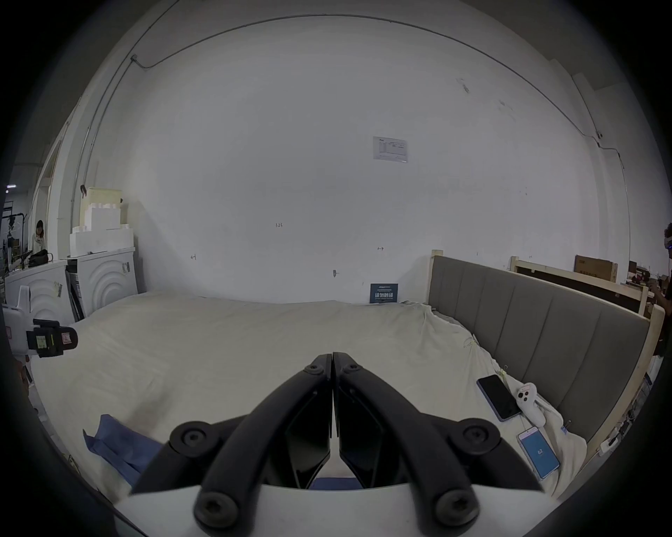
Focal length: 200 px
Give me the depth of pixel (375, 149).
~1.074 m
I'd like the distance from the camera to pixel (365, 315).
~0.977 m
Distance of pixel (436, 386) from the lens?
~0.442 m
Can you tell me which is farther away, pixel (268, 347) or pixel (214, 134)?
pixel (214, 134)
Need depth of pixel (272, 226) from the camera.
~1.139 m
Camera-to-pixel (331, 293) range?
~1.209 m
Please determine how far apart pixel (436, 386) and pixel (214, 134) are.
~1.796 m
